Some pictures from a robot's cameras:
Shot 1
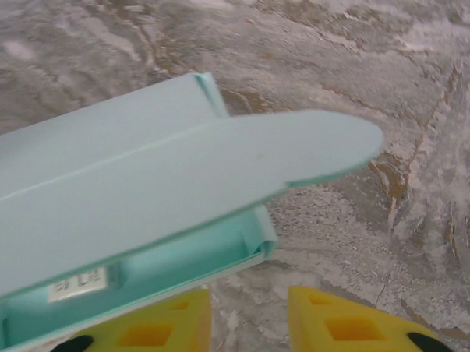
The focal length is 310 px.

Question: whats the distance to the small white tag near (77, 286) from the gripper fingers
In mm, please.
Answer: 103 millimetres.

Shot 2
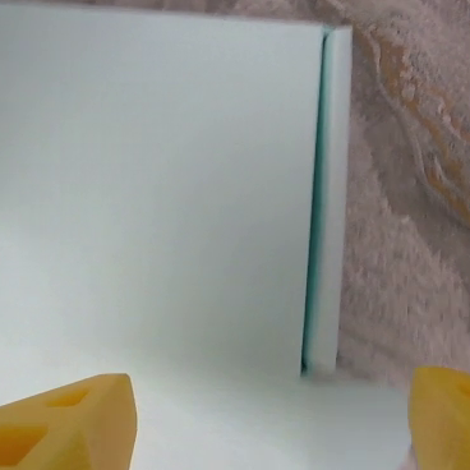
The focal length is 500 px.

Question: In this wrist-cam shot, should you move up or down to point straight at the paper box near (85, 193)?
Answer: Up.

